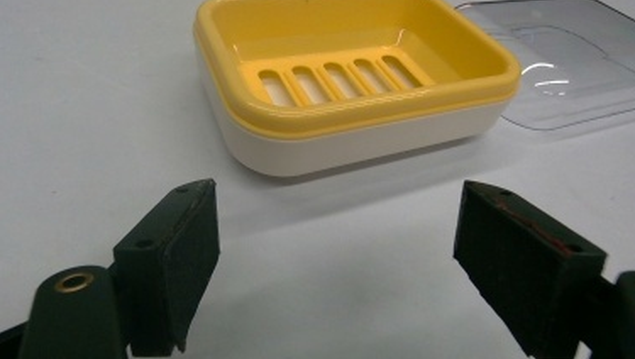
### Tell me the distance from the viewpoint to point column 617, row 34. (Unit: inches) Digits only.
11.4

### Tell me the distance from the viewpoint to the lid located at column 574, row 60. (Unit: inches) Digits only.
10.0

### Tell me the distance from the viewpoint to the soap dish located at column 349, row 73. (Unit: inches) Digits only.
7.5

